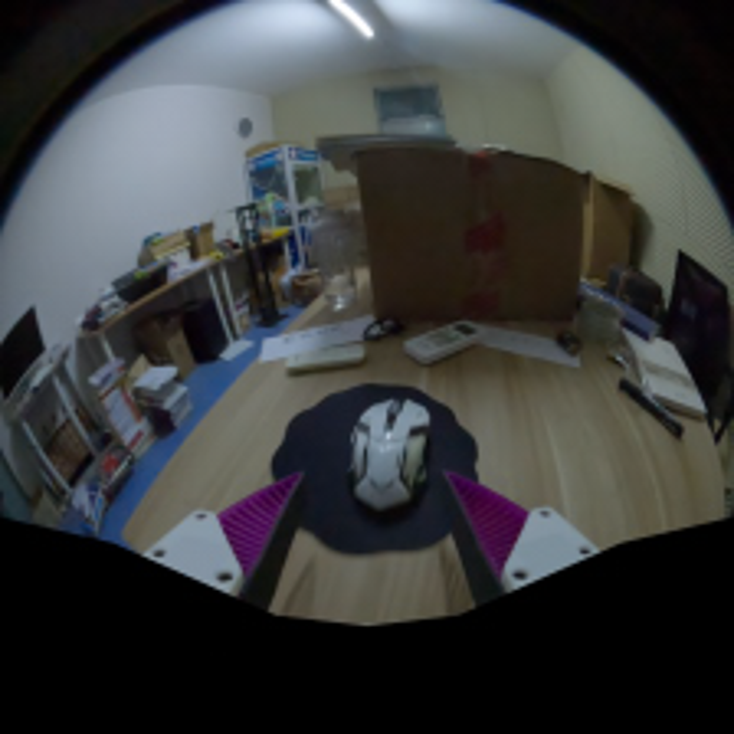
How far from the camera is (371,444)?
0.747 feet

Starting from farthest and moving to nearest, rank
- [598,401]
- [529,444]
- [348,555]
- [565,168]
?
[565,168] → [598,401] → [529,444] → [348,555]

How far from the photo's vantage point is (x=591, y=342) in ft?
1.295

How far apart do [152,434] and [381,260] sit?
1609mm

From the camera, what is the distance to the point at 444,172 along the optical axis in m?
0.364

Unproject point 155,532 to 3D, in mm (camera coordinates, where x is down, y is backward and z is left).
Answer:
(172, -191, 220)

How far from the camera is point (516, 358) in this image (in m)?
0.383

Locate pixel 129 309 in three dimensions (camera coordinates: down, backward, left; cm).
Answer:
(-34.4, -124.9, 144.6)

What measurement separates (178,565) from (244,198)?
376.1cm

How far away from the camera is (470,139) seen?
8.148 ft

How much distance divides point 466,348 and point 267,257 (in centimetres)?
272.3

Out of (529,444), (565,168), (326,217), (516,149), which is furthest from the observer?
(516,149)

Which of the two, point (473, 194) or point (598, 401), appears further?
point (473, 194)

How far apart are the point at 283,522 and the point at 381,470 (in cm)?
11.4

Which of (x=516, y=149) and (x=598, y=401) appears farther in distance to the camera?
(x=516, y=149)

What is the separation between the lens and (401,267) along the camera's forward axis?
0.464 meters

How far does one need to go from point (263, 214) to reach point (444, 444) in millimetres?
3423

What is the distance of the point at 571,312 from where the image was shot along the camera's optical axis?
1.509 ft

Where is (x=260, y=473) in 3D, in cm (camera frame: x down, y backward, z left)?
(11.0, -26.5, 10.9)

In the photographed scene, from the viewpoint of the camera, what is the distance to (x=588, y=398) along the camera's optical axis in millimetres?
288

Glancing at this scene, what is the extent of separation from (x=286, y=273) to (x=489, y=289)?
8.841 ft

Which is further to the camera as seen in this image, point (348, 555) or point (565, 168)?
point (565, 168)

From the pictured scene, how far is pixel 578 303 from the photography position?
498 mm
